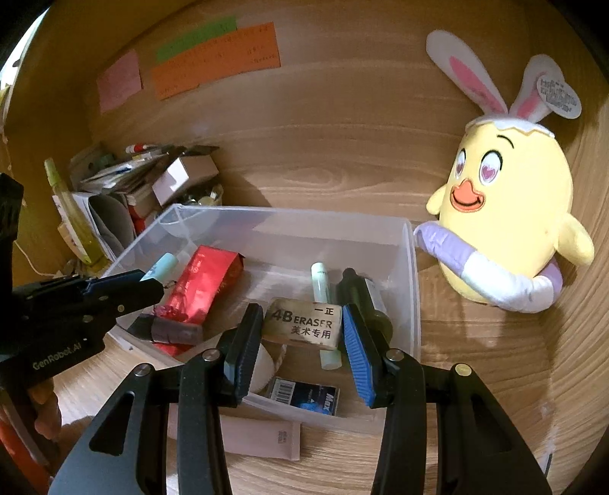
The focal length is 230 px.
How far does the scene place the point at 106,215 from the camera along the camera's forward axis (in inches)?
9.65

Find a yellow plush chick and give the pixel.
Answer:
[510, 225]

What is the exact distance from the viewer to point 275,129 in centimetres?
27.2

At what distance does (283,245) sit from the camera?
24.1cm

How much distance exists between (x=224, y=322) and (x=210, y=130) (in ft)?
0.860

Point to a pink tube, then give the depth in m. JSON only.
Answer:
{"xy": [263, 435], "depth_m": 0.127}

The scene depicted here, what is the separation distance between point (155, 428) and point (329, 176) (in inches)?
12.04

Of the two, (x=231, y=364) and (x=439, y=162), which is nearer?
(x=231, y=364)

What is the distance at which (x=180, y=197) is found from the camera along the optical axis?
29.7 cm

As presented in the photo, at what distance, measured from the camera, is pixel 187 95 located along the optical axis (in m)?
0.257

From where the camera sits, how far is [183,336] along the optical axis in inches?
6.93

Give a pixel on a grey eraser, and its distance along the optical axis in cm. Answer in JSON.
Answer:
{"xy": [304, 322], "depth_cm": 11.7}

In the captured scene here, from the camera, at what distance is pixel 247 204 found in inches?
14.03

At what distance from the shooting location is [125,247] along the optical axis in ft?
0.940

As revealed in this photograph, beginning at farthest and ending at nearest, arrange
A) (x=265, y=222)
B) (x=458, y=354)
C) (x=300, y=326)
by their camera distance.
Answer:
(x=265, y=222), (x=458, y=354), (x=300, y=326)

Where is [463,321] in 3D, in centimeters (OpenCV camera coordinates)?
(15.6, 6.7, 18.0)

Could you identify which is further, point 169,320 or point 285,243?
point 285,243

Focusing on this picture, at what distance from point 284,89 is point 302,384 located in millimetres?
305

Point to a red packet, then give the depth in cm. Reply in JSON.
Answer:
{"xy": [205, 281], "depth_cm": 22.5}

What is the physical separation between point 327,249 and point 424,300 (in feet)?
0.367

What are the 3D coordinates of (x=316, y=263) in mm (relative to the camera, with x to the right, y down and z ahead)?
(16, 12, 239)

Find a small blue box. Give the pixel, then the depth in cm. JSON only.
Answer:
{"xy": [308, 398], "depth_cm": 14.5}
